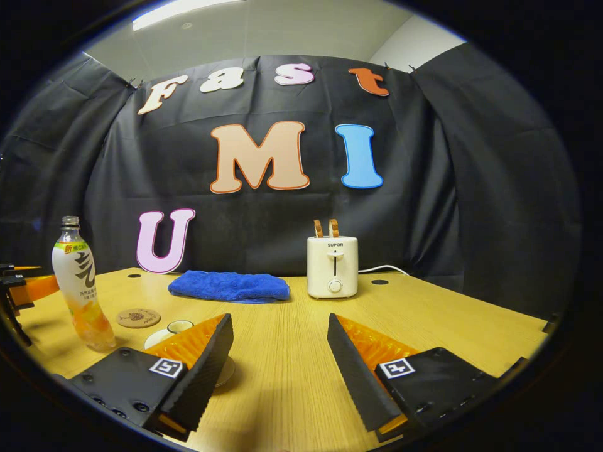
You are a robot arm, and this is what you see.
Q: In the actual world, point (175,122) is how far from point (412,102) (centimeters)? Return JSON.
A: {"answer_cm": 117.8}
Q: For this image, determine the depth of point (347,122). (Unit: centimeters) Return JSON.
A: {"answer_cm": 72.8}
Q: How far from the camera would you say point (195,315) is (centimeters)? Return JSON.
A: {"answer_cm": 32.1}
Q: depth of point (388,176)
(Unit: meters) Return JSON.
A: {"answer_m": 0.699}
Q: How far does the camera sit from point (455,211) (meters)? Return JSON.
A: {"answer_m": 0.620}
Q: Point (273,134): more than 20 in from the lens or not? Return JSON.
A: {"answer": true}
